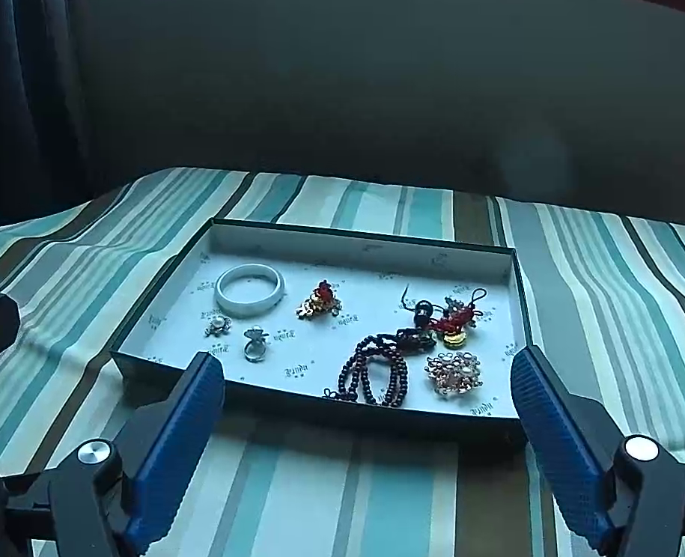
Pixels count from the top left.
> Which is farther away in this picture, the point at [620, 338] or the point at [403, 66]?
The point at [403, 66].
> Tell me how far into the scene the point at [545, 145] sits, measured from the camera. In inches, please.
Approximately 31.1 inches.
> Is the point at [527, 386] farther from the camera than the point at [504, 484]? (yes/no)
No.
